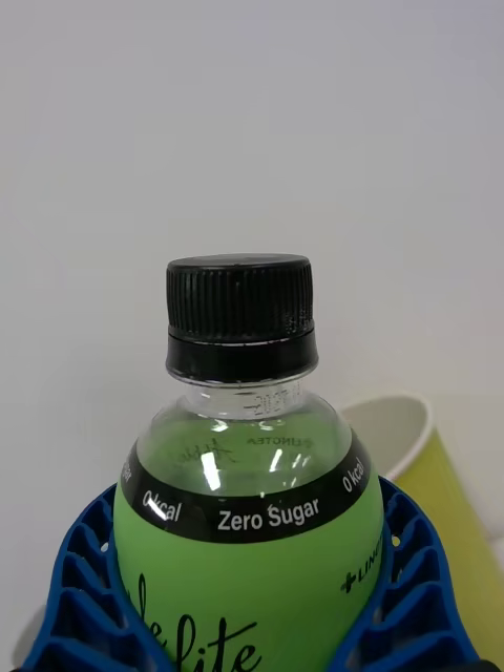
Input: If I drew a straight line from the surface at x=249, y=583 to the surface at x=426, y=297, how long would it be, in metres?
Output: 0.427 m
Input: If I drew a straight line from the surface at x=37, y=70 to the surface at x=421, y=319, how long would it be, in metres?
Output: 0.510 m
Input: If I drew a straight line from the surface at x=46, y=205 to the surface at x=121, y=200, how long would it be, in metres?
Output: 0.089 m
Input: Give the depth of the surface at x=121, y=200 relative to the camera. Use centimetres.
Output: 47.0 cm
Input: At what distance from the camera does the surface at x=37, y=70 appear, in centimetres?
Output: 45.4 cm
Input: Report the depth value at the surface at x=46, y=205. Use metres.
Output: 0.474 m
